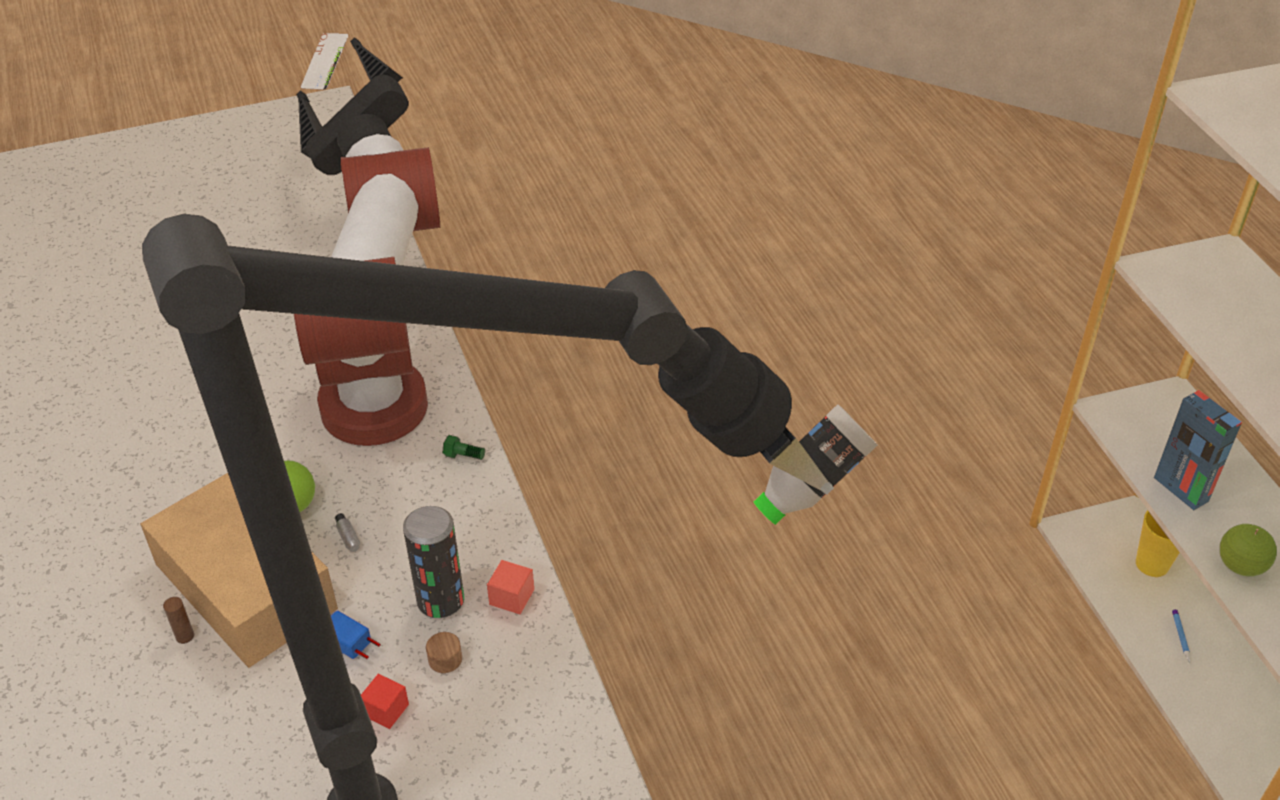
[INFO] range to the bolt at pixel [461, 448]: 1.7 m
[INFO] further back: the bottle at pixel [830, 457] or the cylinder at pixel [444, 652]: The cylinder
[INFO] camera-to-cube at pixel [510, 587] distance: 1.5 m
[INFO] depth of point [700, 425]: 1.2 m
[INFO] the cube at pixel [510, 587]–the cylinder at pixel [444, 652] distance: 0.1 m
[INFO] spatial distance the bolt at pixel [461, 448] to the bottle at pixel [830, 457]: 0.6 m
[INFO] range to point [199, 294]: 0.9 m
